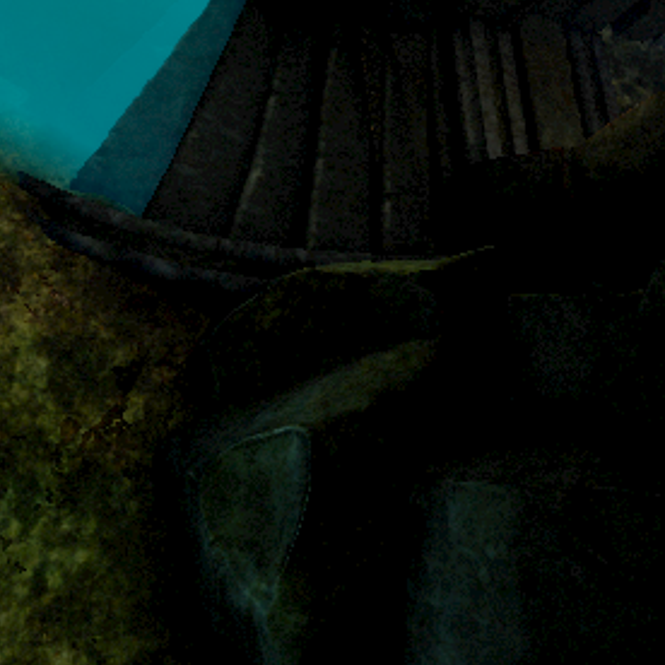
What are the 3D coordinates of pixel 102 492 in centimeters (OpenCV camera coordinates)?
(-167, 110, 585)

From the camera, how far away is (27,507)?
5658mm

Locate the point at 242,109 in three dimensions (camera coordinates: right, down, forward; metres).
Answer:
(-0.94, -2.33, 7.68)

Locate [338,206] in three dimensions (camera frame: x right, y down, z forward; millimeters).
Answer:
(48, -1239, 7210)

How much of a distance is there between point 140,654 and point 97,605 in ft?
1.42

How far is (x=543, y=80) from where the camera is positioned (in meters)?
7.45

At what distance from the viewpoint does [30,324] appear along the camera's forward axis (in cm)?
614

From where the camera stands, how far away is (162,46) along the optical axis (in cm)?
808

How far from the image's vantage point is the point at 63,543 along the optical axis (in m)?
5.68

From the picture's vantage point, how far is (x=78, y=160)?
7250 millimetres

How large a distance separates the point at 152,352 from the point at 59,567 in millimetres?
1652

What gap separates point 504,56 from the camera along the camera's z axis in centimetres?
733

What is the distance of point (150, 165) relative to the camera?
292 inches

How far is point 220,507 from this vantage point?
4.51 metres
